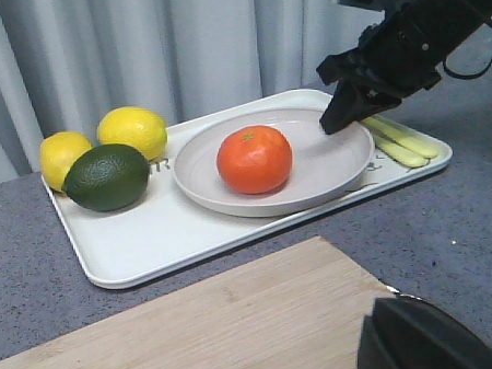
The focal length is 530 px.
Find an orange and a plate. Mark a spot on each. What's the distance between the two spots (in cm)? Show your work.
Orange: at (254, 157), depth ≈ 49.0 cm
Plate: at (327, 162), depth ≈ 56.1 cm
Offset in the image plane ≈ 8.8 cm
Depth offset = 56.1 - 49.0 = 7.1 cm
Straight-line distance = √(offset in the image plane² + depth offset²) = √(8.8² + 7.1²) = 11.3 cm
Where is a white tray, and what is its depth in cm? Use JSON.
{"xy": [166, 233], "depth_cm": 49.4}
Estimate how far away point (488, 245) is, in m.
0.41
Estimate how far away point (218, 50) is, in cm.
70.6
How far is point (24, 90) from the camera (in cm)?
62.4
